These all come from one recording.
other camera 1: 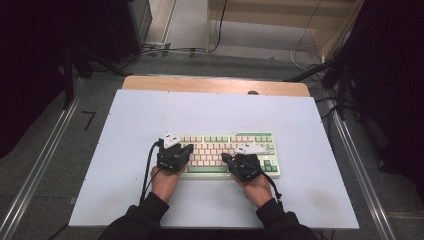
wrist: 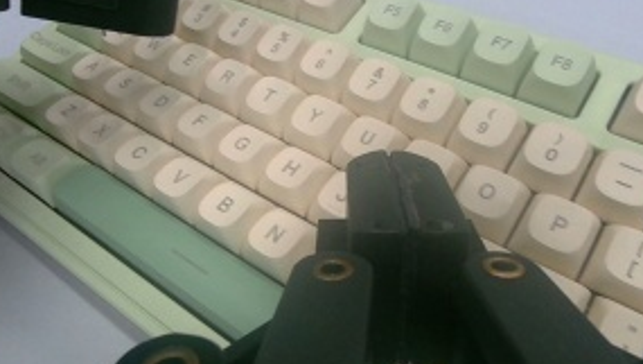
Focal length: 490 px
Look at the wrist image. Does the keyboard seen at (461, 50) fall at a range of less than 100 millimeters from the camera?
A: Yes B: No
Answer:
B
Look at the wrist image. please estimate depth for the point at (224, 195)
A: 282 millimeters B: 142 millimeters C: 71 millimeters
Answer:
B
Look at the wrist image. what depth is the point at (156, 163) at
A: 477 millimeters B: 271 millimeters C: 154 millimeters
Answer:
C
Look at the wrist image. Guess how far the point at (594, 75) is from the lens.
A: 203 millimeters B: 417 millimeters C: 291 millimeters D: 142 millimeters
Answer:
D
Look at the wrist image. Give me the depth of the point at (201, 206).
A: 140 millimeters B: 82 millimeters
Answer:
A
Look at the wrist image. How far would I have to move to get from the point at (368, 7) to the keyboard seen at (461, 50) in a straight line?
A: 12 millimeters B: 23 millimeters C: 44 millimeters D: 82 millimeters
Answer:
C
